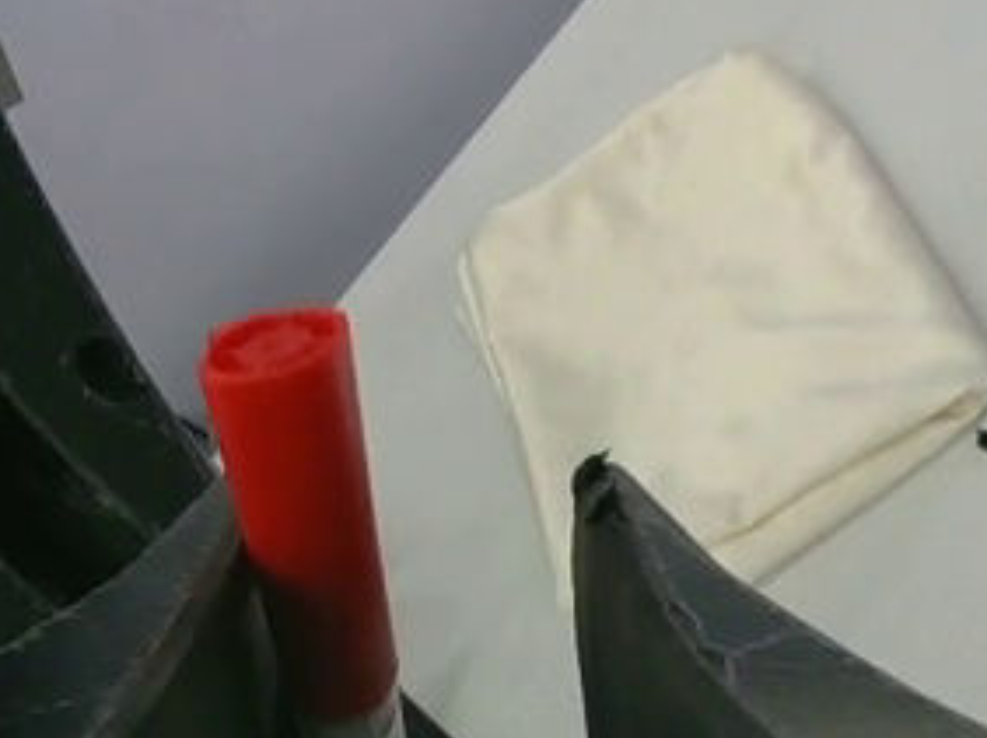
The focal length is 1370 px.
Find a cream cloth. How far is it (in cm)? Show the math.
Location: (712, 306)
Edges: (525, 461), (900, 211)
Size in the image = √((900 − 525)² + (461 − 211)²) = 451 px
True size ≈ 19.1 cm
Distance = focal length × true size ÷ size in the image = 1370 × 19.1 ÷ 451 = 58.0 cm
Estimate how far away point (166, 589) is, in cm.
10.4
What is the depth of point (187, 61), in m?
0.750
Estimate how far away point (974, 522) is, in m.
0.487
